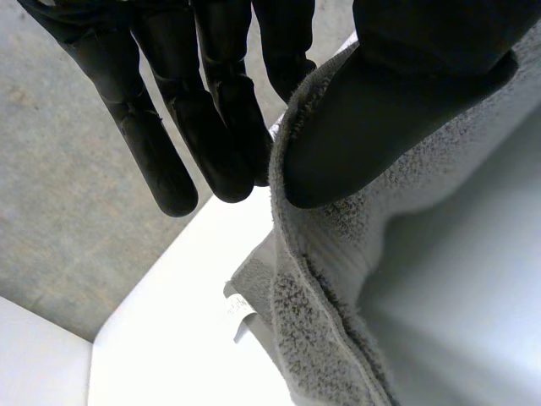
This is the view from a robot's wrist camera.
Prompt: Depth reading at point x=18, y=227?
Response: I'd estimate 25.3 in.

Prompt: camera to point x=90, y=182 distance pls
Response: I'd estimate 27.0 in.

Prompt: For this image, determine the depth of point x=136, y=178.
Response: The depth is 28.5 in.

Prompt: Less than 40 in from the camera: is that where point x=57, y=105 is? Return a boolean.
Response: true

Prompt: what is distance of point x=62, y=139 to the camera
Response: I'd say 25.7 in.

Prompt: How far is point x=98, y=354 from where the picture was taken?
Response: Depth: 25.4 in.

Prompt: What's the camera depth reading for point x=30, y=115?
Response: Roughly 24.6 in.

